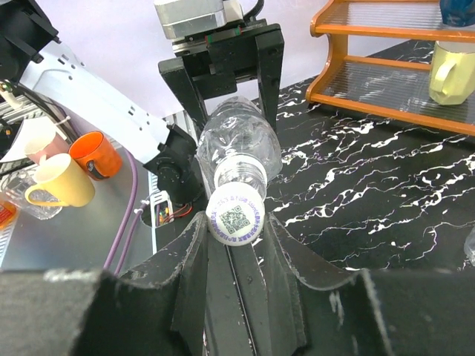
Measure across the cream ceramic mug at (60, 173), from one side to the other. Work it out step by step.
Actual span: about 11.4 cm
Opposite edges: (59, 205), (61, 153)
Span in pixels = sqrt((61 - 59)^2 + (205 - 153)^2) = 52 px
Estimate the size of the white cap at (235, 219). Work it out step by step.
Actual span: about 3.1 cm
Opposite edges: (235, 182), (235, 245)
Span in pixels = 245 - 182 = 63 px
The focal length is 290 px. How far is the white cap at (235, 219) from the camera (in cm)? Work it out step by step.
Depth = focal length * actual span / span in pixels = 290 * 3.1 / 63 = 14.3 cm
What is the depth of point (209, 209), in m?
0.141
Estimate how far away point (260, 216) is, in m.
0.139
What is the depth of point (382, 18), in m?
0.547
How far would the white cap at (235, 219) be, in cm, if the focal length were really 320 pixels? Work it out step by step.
Depth = focal length * actual span / span in pixels = 320 * 3.1 / 63 = 15.7 cm
